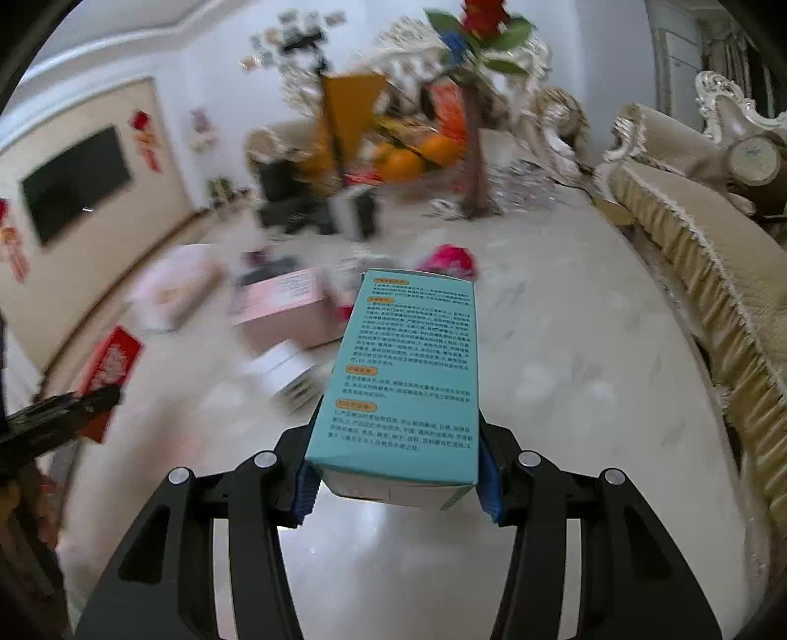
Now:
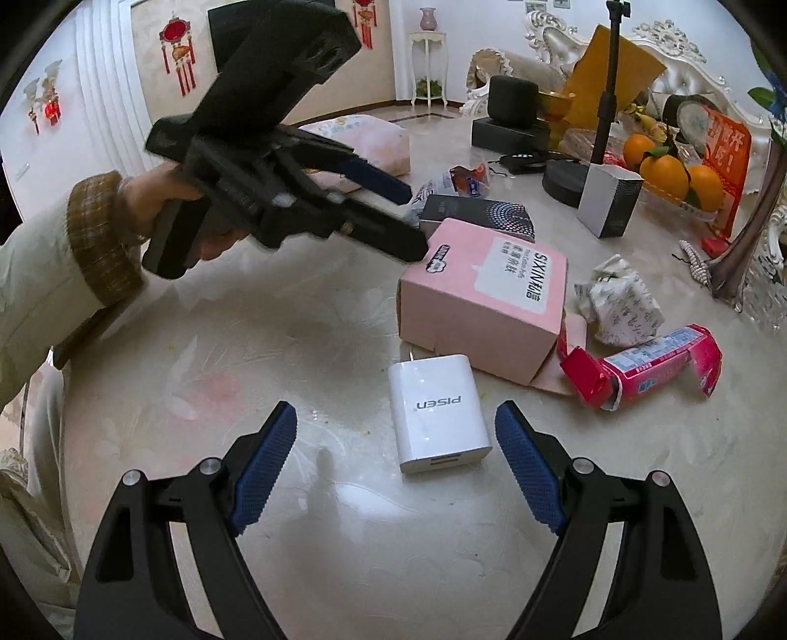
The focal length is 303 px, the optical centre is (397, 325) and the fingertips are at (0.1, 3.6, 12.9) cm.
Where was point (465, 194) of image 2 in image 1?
[255, 268]
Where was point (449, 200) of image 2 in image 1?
[247, 276]
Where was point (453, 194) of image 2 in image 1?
[248, 272]
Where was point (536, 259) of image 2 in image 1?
[302, 276]
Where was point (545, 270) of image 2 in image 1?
[308, 278]
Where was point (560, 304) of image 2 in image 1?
[320, 288]
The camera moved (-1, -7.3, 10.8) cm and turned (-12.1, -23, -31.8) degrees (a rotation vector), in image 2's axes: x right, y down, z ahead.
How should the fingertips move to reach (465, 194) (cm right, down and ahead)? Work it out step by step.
Match in image 1: (255, 268)
Lens distortion: too large to triangulate
Depth by eye ≈ 21.5 cm
Right of the camera ≈ 5.2 cm
Down from the camera ≈ -10.1 cm
Offset = (right, down, depth) - fingertips = (5.2, -10.1, 21.5) - (0.1, 3.6, 12.9) = (5.1, -13.7, 8.6) cm
Between the fingers? no
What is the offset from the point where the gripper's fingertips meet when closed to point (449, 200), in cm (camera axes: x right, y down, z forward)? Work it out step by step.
Match in image 1: (247, 276)
Lens distortion: too large to triangulate
Depth by eye ≈ 20.0 cm
Right of the camera ≈ 3.7 cm
Down from the camera ≈ -8.9 cm
Offset = (right, down, depth) - fingertips = (3.7, -8.9, 20.0) - (0.1, 3.6, 12.9) = (3.6, -12.5, 7.1) cm
Between the fingers? no
